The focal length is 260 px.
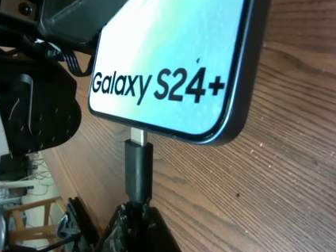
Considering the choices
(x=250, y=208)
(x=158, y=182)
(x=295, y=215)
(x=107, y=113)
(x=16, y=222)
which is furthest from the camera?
(x=16, y=222)

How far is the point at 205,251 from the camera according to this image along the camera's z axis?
27.4cm

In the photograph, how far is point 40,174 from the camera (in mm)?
2837

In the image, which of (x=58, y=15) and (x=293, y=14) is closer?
(x=58, y=15)

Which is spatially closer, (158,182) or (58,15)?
(58,15)

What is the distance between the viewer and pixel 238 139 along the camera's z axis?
25.3cm

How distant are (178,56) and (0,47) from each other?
185mm

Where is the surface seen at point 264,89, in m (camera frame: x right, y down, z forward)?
(0.085, -0.033, 0.236)

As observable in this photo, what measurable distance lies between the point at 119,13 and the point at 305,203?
0.20 meters

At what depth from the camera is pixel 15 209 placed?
6.842ft

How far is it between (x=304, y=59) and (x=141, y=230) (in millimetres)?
198

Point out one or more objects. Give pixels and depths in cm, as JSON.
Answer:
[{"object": "charger", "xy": [137, 170], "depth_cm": 8.8}]

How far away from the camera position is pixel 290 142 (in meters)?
0.22

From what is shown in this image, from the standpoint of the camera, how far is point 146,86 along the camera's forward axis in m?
0.08

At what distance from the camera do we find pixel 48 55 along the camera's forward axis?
17.9cm

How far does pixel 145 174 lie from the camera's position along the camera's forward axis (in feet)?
0.29

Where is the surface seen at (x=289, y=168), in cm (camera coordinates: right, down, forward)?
(9.8, 3.4, 21.7)

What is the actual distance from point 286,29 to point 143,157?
19.6cm
